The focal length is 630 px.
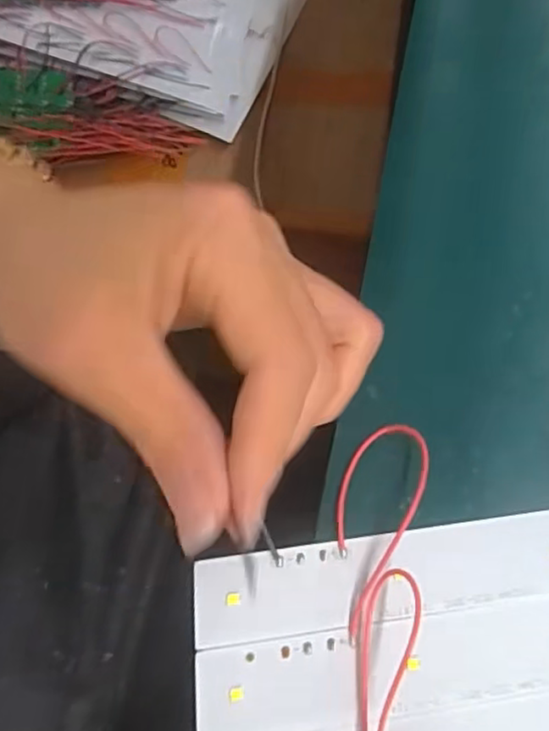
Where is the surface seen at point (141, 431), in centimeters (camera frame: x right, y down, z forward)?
(-3.0, 1.4, 16.1)

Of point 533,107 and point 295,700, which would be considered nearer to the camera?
point 295,700

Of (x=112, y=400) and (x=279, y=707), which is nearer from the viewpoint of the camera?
(x=112, y=400)

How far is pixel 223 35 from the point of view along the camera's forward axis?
61.6 cm

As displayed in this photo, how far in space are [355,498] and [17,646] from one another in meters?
0.192

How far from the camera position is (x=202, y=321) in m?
0.158

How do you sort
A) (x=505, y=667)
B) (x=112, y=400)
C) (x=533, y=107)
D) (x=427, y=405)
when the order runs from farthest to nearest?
1. (x=533, y=107)
2. (x=427, y=405)
3. (x=505, y=667)
4. (x=112, y=400)

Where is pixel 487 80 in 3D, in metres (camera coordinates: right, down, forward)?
(0.093, -0.124, 0.250)

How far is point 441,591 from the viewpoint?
0.189m

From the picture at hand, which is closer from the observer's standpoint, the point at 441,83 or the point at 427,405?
the point at 427,405

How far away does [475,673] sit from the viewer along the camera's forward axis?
18.3 cm

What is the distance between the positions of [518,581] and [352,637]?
0.051 metres

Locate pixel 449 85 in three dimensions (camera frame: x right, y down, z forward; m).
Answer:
(0.076, -0.122, 0.252)

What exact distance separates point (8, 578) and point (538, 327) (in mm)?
258

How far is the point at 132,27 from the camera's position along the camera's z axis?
1.932 ft

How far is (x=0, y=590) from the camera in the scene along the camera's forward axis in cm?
31.9

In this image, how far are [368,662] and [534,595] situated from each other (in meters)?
0.051

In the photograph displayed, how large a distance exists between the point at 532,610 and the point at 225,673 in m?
0.088

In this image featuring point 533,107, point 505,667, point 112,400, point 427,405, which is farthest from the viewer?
point 533,107

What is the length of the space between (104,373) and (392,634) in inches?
4.27

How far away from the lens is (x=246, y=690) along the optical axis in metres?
0.188

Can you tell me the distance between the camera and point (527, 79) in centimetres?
24.5

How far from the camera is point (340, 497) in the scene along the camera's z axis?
0.201 meters
